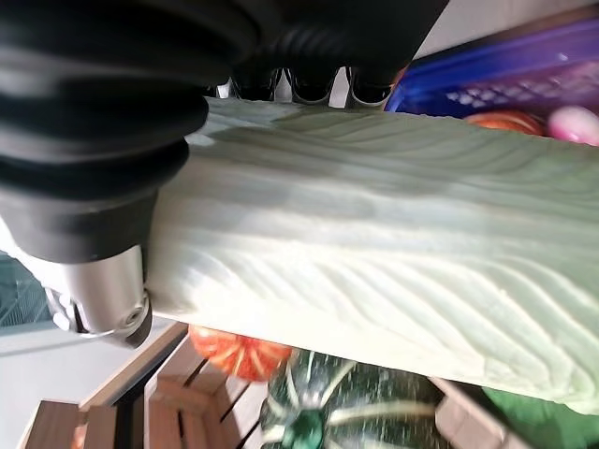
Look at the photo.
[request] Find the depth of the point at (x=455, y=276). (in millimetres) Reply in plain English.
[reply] The distance between the lens and the point at (x=455, y=276) is 76 mm.
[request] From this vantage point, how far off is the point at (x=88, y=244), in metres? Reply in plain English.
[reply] The depth of the point at (x=88, y=244) is 0.063 m.
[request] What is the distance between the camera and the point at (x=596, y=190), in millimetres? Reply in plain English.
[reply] From the lens, the point at (x=596, y=190) is about 79 mm away.
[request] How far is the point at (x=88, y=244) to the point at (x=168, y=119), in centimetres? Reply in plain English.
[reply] Measured point to point, the point at (x=88, y=244) and the point at (x=168, y=119) are 3.2 cm apart.
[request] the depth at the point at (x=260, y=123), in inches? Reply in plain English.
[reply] In camera coordinates, the point at (x=260, y=123) has a depth of 3.6 in.
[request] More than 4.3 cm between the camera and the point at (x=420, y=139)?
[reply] Yes.
